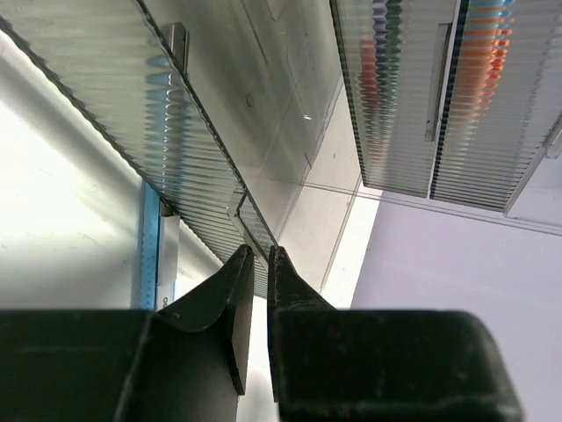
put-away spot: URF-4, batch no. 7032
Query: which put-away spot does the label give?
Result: the label gives the put-away spot as URF-4.
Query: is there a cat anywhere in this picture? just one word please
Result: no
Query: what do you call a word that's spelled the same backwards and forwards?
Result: it's called a palindrome.
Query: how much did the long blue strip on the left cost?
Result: i can't tell what the blue strip cost from a photo.
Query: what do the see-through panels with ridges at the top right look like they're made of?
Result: they look like ribbed glass or clear plastic.
Query: Not the pixel distance, the real one: how far is the spot at pixel x=111, y=289 from the spot at x=167, y=132?
Result: about 77 millimeters
